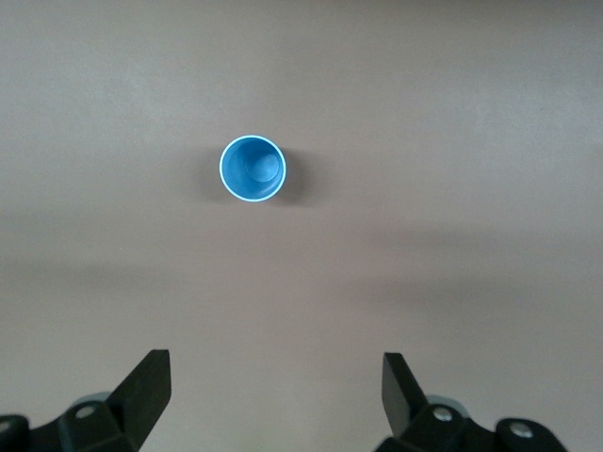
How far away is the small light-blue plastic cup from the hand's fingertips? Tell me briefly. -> 40.4 cm away.
